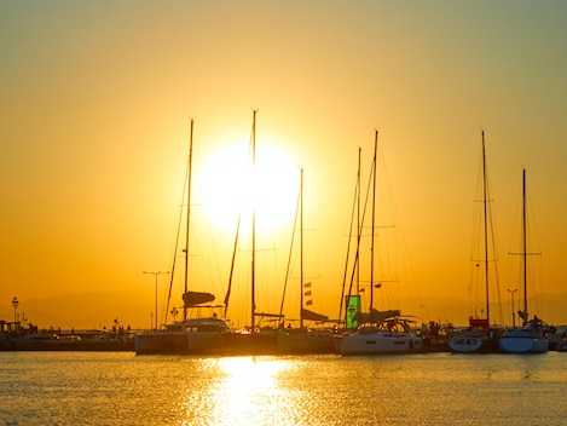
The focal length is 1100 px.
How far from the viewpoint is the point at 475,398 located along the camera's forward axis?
69.5 metres

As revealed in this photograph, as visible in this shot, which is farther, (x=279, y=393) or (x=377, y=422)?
(x=279, y=393)

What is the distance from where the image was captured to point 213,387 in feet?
258

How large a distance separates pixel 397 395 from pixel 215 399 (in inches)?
473

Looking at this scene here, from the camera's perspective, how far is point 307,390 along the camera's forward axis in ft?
249

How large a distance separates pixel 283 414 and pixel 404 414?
6769 millimetres

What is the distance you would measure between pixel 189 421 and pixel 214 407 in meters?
6.99

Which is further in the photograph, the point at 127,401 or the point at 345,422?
the point at 127,401

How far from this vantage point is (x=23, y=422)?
58.4 meters

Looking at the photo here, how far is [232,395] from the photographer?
73.4 m

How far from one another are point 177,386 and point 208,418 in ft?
64.4

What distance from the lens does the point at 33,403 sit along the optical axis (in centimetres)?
6902

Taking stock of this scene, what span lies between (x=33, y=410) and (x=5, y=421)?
565cm

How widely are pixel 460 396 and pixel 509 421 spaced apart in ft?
44.5

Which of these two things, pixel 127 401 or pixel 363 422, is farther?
pixel 127 401

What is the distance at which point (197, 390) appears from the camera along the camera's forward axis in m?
77.2

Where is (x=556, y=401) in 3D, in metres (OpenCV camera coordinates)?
(16.92, 11.65, 68.11)

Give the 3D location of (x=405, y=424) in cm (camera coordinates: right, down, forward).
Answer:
(635, 1097, 5714)

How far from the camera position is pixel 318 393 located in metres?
73.4

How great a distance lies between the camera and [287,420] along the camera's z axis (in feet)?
194

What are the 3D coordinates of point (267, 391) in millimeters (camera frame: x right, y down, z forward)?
(-1079, 12255, 75496)
